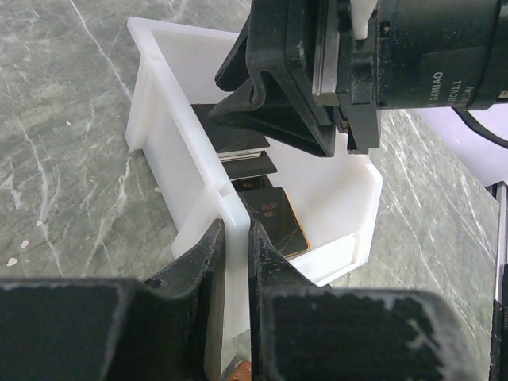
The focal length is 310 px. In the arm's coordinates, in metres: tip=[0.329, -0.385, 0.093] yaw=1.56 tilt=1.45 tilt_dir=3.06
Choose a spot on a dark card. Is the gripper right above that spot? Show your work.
Dark card: at (267, 204)
Spot straight below the gripper: (197, 276)
Gap right in the picture ≈ 0.037 m
Gap up in the picture ≈ 0.052 m
Picture right, in the arm's axes = (cos(yaw), sin(yaw)) = (cos(1.56), sin(1.56)) = (0.011, 1.000)
Picture up, in the arm's axes = (-sin(yaw), cos(yaw)) = (-1.000, 0.011)
Move = gap right · picture right + gap up · picture up = 0.037 · (0.011, 1.000) + 0.052 · (-1.000, 0.011) = (-0.052, 0.038) m
Goal = tip + move = (0.329, -0.385) + (-0.052, 0.038) = (0.277, -0.347) m
Distance to move = √((-0.052)² + 0.038²) = 0.064 m
Lined up (within 0.02 m)? 0.064 ≥ 0.02, so no
